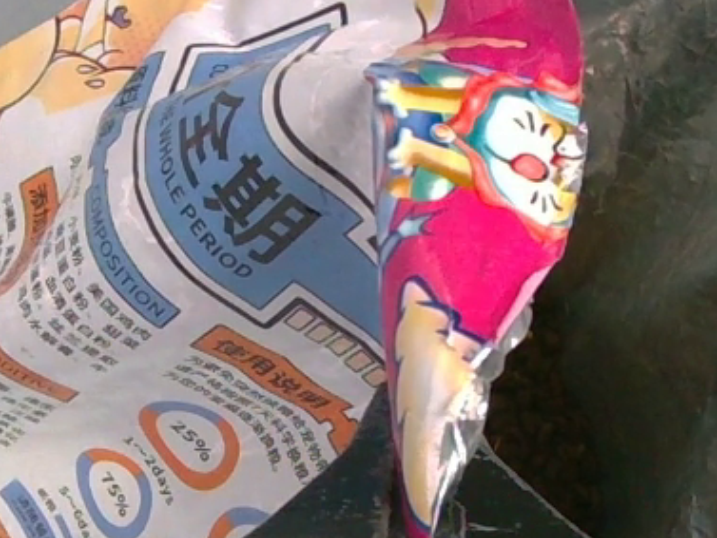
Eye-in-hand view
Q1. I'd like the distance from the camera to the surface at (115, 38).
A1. The surface at (115, 38) sits about 20.6 cm away.

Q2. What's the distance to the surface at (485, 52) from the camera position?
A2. Looks like 12.5 cm.

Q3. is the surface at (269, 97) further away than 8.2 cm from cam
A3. yes

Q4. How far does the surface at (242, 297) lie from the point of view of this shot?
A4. 16.2 cm from the camera.

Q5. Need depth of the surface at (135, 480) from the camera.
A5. Estimated at 20.8 cm.

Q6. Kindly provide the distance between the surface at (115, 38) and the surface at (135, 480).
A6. Roughly 10.8 cm.

